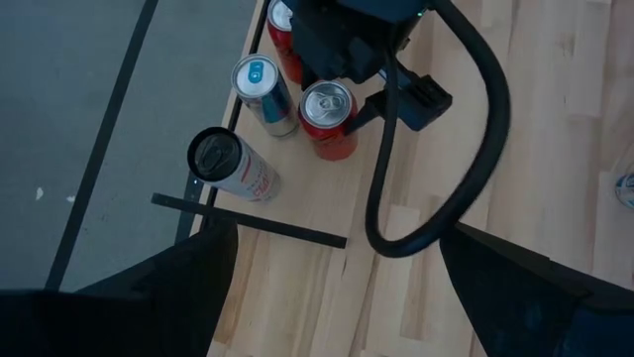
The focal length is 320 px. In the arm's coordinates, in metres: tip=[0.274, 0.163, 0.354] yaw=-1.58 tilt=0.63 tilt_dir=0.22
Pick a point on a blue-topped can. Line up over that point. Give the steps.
Blue-topped can: pixel (259, 83)
Where the gripper would land: (369, 261)
Gap right in the image ≈ -0.104 m
Gap up in the image ≈ 0.178 m
Image right, in the arm's axes = (cos(yaw), sin(yaw)) = (cos(-1.58), sin(-1.58)) = (-0.009, -1.000)
Image up, in the arm's axes = (-sin(yaw), cos(yaw)) = (1.000, -0.009)
Move = gap right * image right + gap up * image up = -0.104 * (-0.009, -1.000) + 0.178 * (1.000, -0.009) = (0.179, 0.102) m
Target = tip + move = (0.274, 0.163) + (0.179, 0.102) = (0.453, 0.265) m
Length of the move = sqrt(0.179^2 + 0.102^2) = 0.206 m
Lined up before moving (within 0.02 m)? 0.206 >= 0.02, so no
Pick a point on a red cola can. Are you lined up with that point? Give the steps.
Red cola can: pixel (329, 103)
Where the gripper would land: (369, 261)
Gap right in the image ≈ -0.031 m
Gap up in the image ≈ 0.156 m
Image right, in the arm's axes = (cos(yaw), sin(yaw)) = (cos(-1.58), sin(-1.58)) = (-0.009, -1.000)
Image up, in the arm's axes = (-sin(yaw), cos(yaw)) = (1.000, -0.009)
Move = gap right * image right + gap up * image up = -0.031 * (-0.009, -1.000) + 0.156 * (1.000, -0.009) = (0.156, 0.030) m
Target = tip + move = (0.274, 0.163) + (0.156, 0.030) = (0.430, 0.193) m
Length of the move = sqrt(0.156^2 + 0.030^2) = 0.159 m
Lined up (within 0.02 m)? 0.159 >= 0.02, so no
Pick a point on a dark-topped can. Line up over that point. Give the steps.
Dark-topped can: pixel (225, 163)
Where the gripper would land: (369, 261)
Gap right in the image ≈ -0.126 m
Gap up in the image ≈ 0.085 m
Image right, in the arm's axes = (cos(yaw), sin(yaw)) = (cos(-1.58), sin(-1.58)) = (-0.009, -1.000)
Image up, in the arm's axes = (-sin(yaw), cos(yaw)) = (1.000, -0.009)
Move = gap right * image right + gap up * image up = -0.126 * (-0.009, -1.000) + 0.085 * (1.000, -0.009) = (0.086, 0.125) m
Target = tip + move = (0.274, 0.163) + (0.086, 0.125) = (0.360, 0.288) m
Length of the move = sqrt(0.086^2 + 0.125^2) = 0.152 m
Lined up before moving (within 0.02 m)? 0.152 >= 0.02, so no
